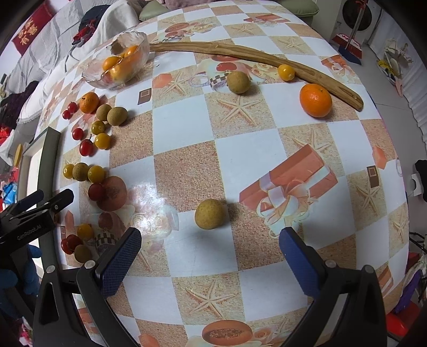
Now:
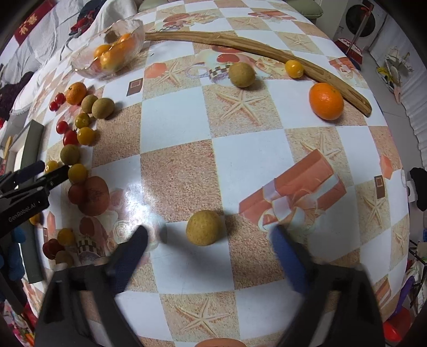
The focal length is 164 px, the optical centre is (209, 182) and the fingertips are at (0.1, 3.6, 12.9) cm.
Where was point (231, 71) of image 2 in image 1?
[228, 80]
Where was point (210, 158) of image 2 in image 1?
[214, 156]
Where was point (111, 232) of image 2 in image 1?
[128, 223]
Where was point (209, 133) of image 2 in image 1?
[212, 135]
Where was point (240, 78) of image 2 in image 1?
[236, 86]
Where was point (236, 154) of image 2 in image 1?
[235, 152]
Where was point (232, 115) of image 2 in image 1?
[231, 118]
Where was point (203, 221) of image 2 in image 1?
[208, 207]
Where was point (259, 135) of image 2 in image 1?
[255, 135]
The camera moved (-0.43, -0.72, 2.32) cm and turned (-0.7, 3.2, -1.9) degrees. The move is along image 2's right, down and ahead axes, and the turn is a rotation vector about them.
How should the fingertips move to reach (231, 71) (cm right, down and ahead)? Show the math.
Match in image 1: (228, 80)
Lens distortion: too large to triangulate
Depth ≈ 12.8 cm
Right of the camera ≈ 2.0 cm
Down from the camera ≈ -10.4 cm
From the fingertips = (right, down, depth) - fingertips = (2.0, -10.4, 12.8) - (0.1, 3.6, 12.9) = (1.9, -14.0, -0.1) cm
Between the fingers? no
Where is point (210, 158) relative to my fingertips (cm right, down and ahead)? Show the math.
Match in image 1: (214, 156)
Lens distortion: small
Corrected for the turn = (214, 156) rotated by (0.7, -3.2, 1.9) degrees = (206, 154)
Parallax in x = 206 - 210 = -4 px, too small to triangulate
Depth ≈ 13.2 cm
Right of the camera = (x - centre x) * depth / focal length = (210 - 209) * 13.2 / 164 = 0.1 cm
Down from the camera = (y - centre y) * depth / focal length = (158 - 182) * 13.2 / 164 = -1.9 cm
From the fingertips = (right, down, depth) - fingertips = (0.1, -1.9, 13.2) - (0.1, 3.6, 12.9) = (0.0, -5.5, 0.3) cm
Between the fingers? no
